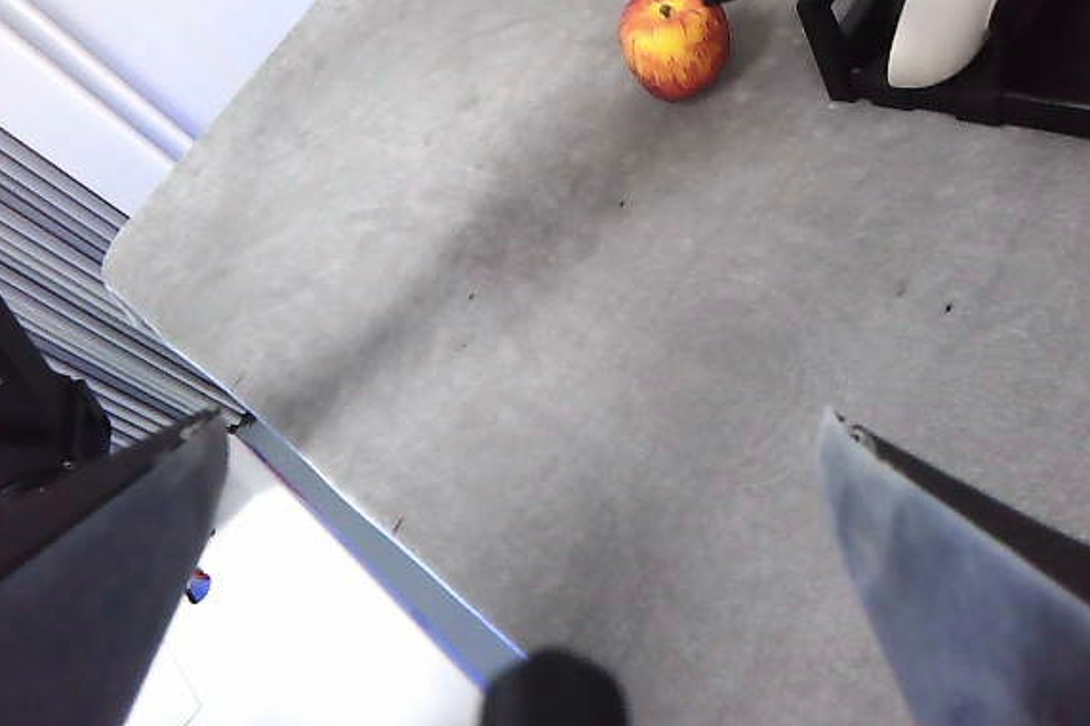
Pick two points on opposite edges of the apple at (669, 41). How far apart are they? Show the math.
Actual size ≈ 6.9 cm
Edge pixels: (625, 63), (724, 14)
Size in pixels = √((724 − 625)² + (63 − 14)²) = 110 px
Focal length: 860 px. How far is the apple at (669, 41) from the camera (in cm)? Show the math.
Depth = focal length × actual size / size in pixels = 860 × 6.9 / 110 = 53.9 cm
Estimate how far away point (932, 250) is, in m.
0.44
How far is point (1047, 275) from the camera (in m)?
0.40
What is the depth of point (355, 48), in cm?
85.3
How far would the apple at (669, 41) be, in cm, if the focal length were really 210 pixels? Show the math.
Depth = focal length × actual size / size in pixels = 210 × 6.9 / 110 = 13.2 cm
